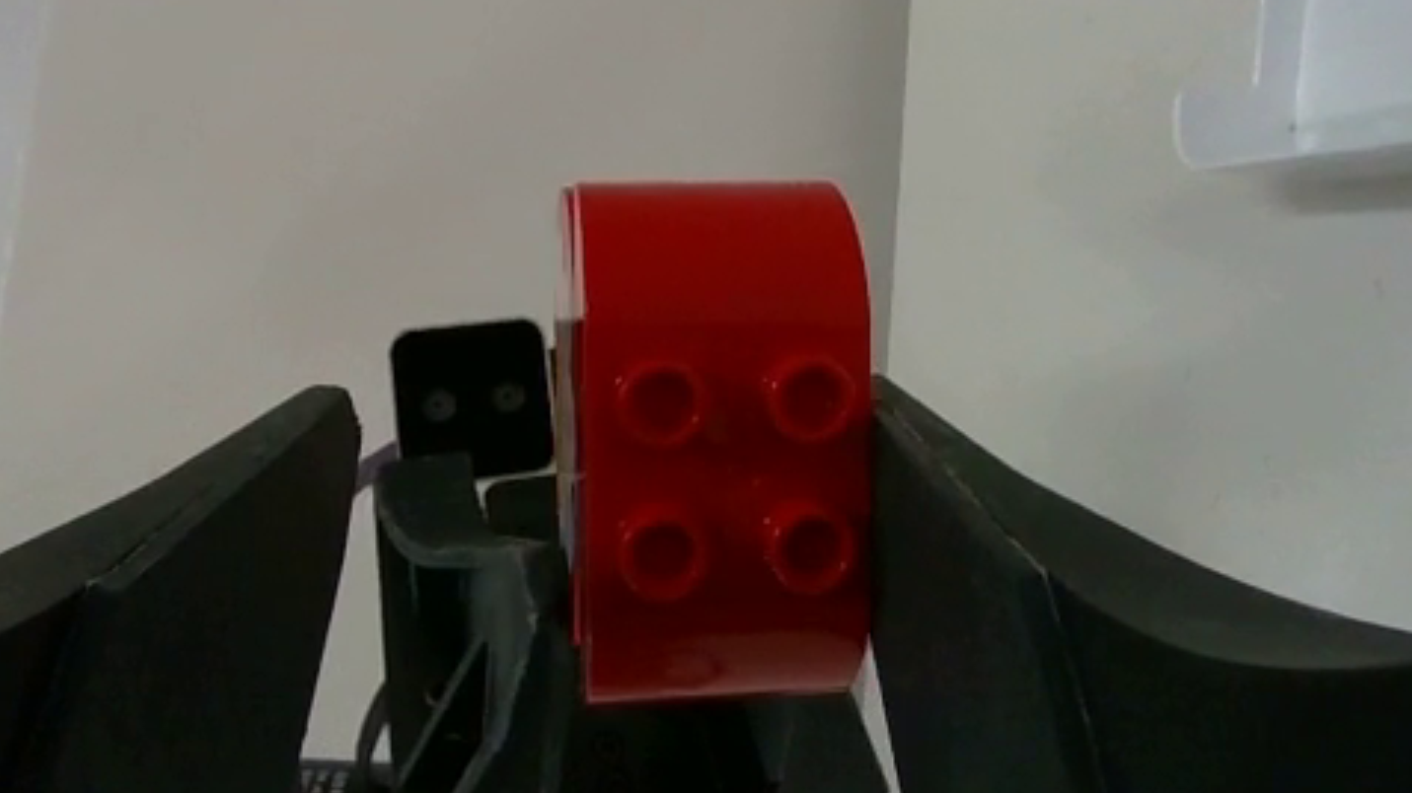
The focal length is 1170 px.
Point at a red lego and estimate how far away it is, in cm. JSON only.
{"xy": [714, 318], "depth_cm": 12.7}
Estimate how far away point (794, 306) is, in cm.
12.8
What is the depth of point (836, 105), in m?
0.792
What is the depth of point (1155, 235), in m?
0.409
